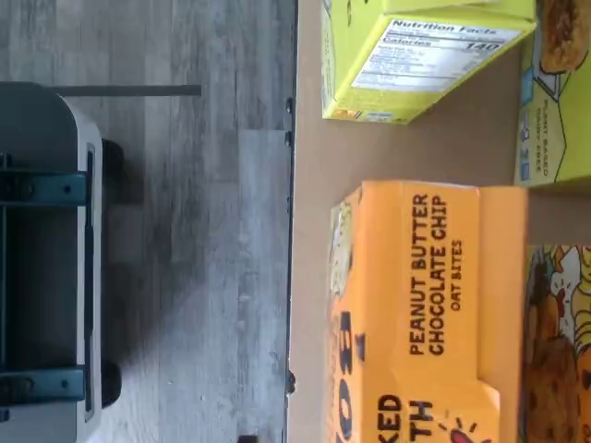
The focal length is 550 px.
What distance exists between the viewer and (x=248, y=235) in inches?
40.33

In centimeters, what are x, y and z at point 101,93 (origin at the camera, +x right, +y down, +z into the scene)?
(-37.0, -25.2, 102.6)

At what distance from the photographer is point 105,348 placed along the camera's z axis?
1.021m

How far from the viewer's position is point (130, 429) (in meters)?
1.014

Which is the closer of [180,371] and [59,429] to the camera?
[59,429]

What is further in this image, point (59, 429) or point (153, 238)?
point (153, 238)

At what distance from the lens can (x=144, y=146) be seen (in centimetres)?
103.1

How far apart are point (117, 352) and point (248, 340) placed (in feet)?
0.786

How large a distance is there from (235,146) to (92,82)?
286 mm

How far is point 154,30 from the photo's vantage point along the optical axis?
1036 mm

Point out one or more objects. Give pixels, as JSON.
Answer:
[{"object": "tan board", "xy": [388, 149]}]

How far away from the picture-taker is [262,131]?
1.027 metres

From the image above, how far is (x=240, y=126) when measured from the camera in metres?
1.029

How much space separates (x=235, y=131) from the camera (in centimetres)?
102.9

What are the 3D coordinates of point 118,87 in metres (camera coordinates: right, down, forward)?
(-0.339, -0.265, 1.028)

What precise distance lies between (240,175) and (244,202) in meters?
0.050

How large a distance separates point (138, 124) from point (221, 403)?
1.751 ft
